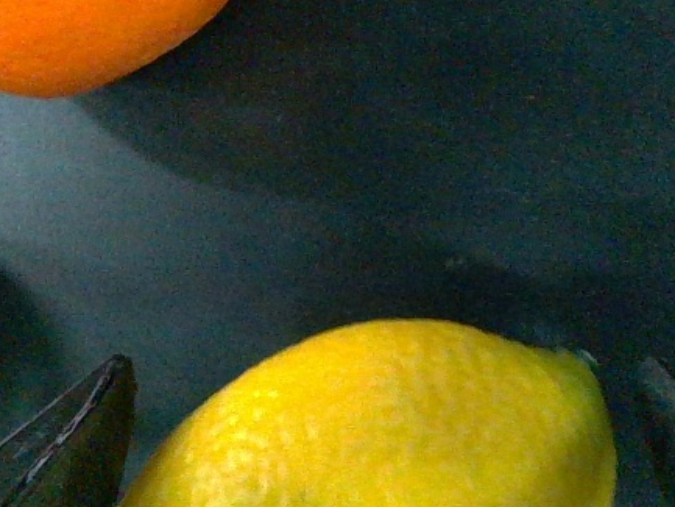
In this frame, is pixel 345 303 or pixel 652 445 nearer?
pixel 652 445

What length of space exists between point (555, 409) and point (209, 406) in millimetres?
49

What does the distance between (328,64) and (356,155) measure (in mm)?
23

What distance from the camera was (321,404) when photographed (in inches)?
3.16

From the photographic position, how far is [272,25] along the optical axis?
143 millimetres

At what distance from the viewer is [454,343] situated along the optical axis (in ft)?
0.293

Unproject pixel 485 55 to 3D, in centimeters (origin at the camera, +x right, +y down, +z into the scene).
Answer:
(3.3, -4.5, 14.0)

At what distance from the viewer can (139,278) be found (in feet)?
0.446

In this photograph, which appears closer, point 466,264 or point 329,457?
point 329,457

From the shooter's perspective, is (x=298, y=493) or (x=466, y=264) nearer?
(x=298, y=493)

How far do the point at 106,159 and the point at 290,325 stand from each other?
57 millimetres

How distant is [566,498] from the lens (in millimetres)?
81

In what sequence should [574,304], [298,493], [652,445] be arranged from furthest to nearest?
[574,304] > [652,445] > [298,493]

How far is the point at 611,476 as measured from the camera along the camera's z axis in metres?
0.091

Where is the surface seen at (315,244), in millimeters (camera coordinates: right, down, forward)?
(-5, -2, 135)

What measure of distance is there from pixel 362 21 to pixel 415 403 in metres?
0.096

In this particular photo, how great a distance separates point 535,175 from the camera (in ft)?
0.442

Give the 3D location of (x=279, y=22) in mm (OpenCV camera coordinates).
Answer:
(-13, -54, 143)

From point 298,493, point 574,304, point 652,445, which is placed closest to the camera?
point 298,493

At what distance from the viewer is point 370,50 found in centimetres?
14.1

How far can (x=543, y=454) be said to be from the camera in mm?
81

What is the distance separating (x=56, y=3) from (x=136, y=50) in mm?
18

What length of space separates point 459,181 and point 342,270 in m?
0.032
